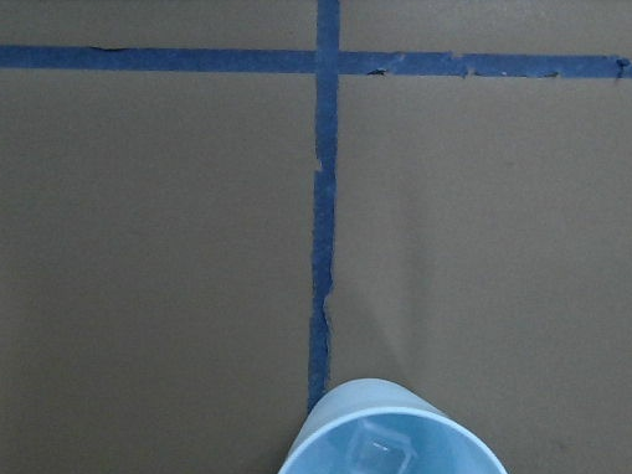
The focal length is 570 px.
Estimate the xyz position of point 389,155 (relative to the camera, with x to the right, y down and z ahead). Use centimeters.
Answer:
(3.1, -3.5, 24.8)

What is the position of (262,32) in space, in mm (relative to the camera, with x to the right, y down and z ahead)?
(-23, -87, 249)

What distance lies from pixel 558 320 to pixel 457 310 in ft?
0.143

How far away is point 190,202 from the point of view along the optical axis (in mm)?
249

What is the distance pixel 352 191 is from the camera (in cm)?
24.8

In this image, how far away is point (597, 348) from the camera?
246mm

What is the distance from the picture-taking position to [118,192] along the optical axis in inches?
9.82

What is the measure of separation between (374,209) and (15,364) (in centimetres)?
17.0

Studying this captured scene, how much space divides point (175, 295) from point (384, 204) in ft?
0.324

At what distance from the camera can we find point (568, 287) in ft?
0.809

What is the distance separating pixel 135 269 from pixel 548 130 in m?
0.187

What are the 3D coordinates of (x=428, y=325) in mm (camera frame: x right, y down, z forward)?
(49, 38, 247)

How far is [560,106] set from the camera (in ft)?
0.811

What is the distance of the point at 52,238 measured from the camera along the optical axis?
0.819ft

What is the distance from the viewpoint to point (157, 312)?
9.79 inches

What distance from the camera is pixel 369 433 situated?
0.783ft

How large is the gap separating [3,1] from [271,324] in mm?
181

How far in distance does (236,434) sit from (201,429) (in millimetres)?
15
